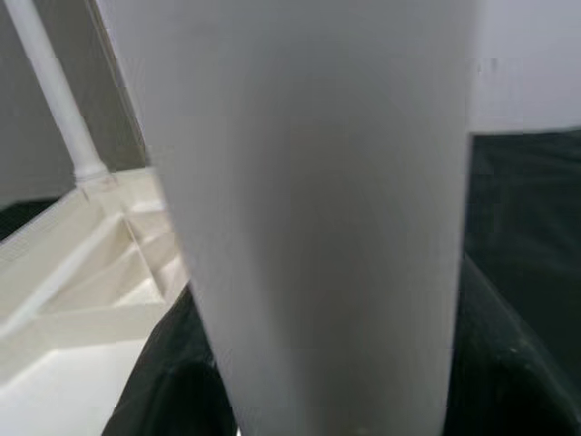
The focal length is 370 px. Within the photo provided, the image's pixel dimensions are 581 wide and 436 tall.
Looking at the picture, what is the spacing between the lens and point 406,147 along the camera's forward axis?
53mm

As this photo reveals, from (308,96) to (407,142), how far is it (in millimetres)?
16

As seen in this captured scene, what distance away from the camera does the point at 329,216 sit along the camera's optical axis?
0.054 m

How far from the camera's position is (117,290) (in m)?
0.325

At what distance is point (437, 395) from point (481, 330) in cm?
1.3

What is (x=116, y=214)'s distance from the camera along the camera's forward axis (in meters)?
0.484

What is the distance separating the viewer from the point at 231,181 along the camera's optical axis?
53 mm

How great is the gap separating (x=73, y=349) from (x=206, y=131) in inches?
10.93

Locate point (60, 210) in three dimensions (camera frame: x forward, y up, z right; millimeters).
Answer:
(487, 5, -310)

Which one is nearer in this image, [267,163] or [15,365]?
[267,163]

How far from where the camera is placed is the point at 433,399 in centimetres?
6.1

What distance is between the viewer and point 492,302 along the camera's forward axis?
0.065 m

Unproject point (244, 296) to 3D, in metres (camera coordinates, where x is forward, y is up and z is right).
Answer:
(0.061, -0.014, -0.008)

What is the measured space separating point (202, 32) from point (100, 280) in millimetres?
356

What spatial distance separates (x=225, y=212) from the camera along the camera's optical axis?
0.182ft

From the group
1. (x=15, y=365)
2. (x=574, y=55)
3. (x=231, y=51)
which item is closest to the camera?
(x=231, y=51)

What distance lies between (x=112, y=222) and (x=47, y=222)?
81 mm

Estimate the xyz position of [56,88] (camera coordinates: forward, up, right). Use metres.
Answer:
(0.483, 0.167, -0.313)

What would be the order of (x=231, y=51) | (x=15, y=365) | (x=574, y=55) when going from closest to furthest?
(x=231, y=51), (x=15, y=365), (x=574, y=55)

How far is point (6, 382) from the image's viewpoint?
0.790ft

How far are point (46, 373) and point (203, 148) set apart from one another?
0.269m

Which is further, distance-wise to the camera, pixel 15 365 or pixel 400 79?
pixel 15 365

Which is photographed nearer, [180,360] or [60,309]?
[180,360]
